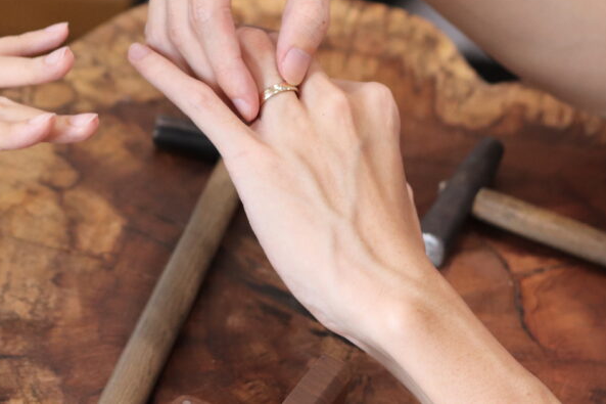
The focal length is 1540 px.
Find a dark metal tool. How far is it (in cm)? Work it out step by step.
Position in the image: (459, 197)
Edge pixels: (426, 255), (494, 139)
Apparent span = sqrt((494 - 426)^2 + (255 - 139)^2) = 134 px
Physical span: about 6.5 cm
Distance = focal length * physical span / apparent span = 1540 * 6.5 / 134 = 74.7 cm
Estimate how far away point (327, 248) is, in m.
0.640
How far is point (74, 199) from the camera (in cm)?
75.9
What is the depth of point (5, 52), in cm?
76.1
